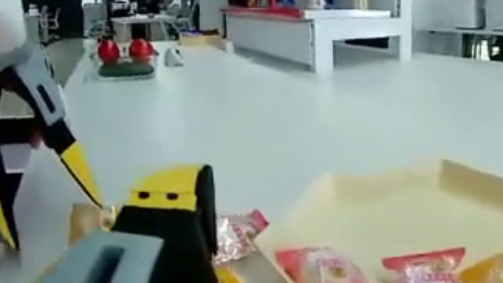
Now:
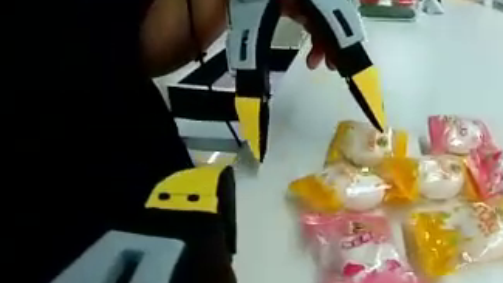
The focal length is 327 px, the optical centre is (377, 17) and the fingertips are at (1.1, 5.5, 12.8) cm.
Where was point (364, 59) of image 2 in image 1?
[67, 136]
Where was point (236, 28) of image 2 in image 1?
out of view
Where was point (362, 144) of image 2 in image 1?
[94, 224]
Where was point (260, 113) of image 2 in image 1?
[1, 200]
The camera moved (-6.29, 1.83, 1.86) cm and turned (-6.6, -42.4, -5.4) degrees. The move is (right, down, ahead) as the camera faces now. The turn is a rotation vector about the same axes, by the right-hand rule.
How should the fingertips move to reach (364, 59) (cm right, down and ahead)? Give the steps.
Same point in image 1: (67, 136)
Lens distortion: too large to triangulate
Depth ≈ 24.8 cm
Right of the camera = (x - centre x) × depth / focal length = (364 - 377) × 24.8 / 327 = -1.0 cm
Down from the camera = (y - centre y) × depth / focal length = (59 - 17) × 24.8 / 327 = 3.2 cm
From the fingertips = (right, down, depth) - fingertips = (-1.0, 3.2, 24.8) - (1.1, 5.5, 12.8) = (-2.1, -2.3, 12.0) cm
Would the fingertips close on that exact spot? no
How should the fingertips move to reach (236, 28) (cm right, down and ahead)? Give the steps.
Same point in image 1: out of view, so can't triangulate
Depth ≈ 24.2 cm
Right of the camera ≈ -11.2 cm
Down from the camera ≈ 0.9 cm
From the fingertips = (right, down, depth) - fingertips = (-11.2, 0.9, 24.2) - (1.1, 5.5, 12.8) = (-12.3, -4.6, 11.4) cm
Would the fingertips close on that exact spot? no
